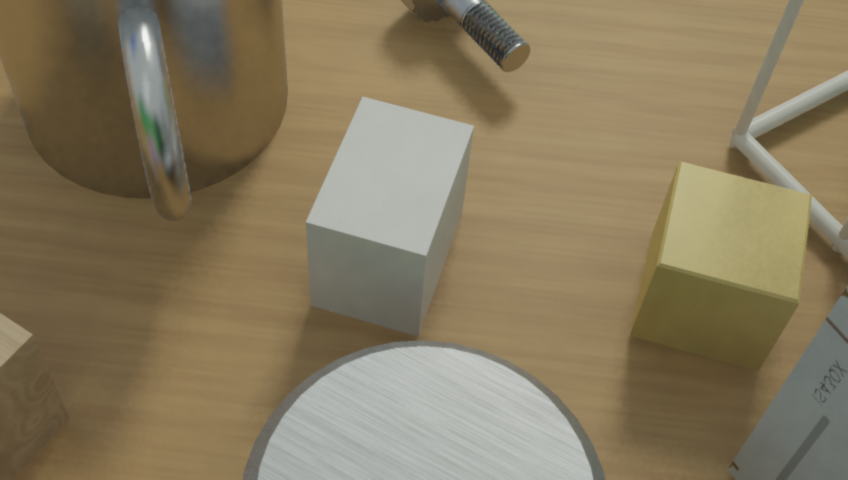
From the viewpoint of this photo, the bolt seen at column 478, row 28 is 370 mm away.
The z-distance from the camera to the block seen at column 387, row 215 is 296 mm.
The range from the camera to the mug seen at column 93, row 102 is 311 mm.
